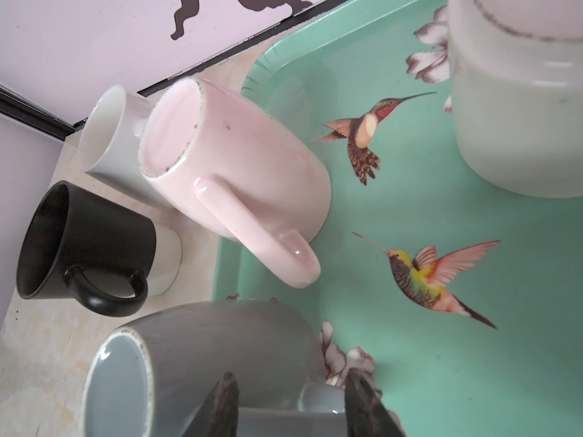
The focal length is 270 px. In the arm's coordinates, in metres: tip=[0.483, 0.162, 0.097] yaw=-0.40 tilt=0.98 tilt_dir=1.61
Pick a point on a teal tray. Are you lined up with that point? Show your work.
Teal tray: pixel (492, 396)
Going straight down, the gripper lands at: (358, 369)
Error right in the image ~ 0.061 m
Error up in the image ~ -0.009 m
Image right, in the arm's axes = (cos(yaw), sin(yaw)) = (cos(-0.40), sin(-0.40)) = (0.921, -0.389)
Image up, in the arm's axes = (-sin(yaw), cos(yaw)) = (0.389, 0.921)
Move = error right * image right + error up * image up = 0.061 * (0.921, -0.389) + (-0.009) * (0.389, 0.921) = (0.053, -0.032) m
Goal = tip + move = (0.483, 0.162) + (0.053, -0.032) = (0.536, 0.130) m
Length of the move = sqrt(0.053**2 + (-0.032)**2) = 0.062 m
Lined up (within 0.02 m)? 0.062 >= 0.02, so no
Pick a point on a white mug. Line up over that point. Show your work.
White mug: pixel (107, 152)
Going straight down, the gripper lands at: (358, 369)
Error right in the image ~ -0.164 m
Error up in the image ~ 0.151 m
Image right, in the arm's axes = (cos(yaw), sin(yaw)) = (cos(-0.40), sin(-0.40)) = (0.921, -0.389)
Image up, in the arm's axes = (-sin(yaw), cos(yaw)) = (0.389, 0.921)
Move = error right * image right + error up * image up = -0.164 * (0.921, -0.389) + 0.151 * (0.389, 0.921) = (-0.092, 0.203) m
Goal = tip + move = (0.483, 0.162) + (-0.092, 0.203) = (0.391, 0.365) m
Length of the move = sqrt((-0.092)**2 + 0.203**2) = 0.223 m
Lined up already (within 0.02 m)? 0.223 >= 0.02, so no
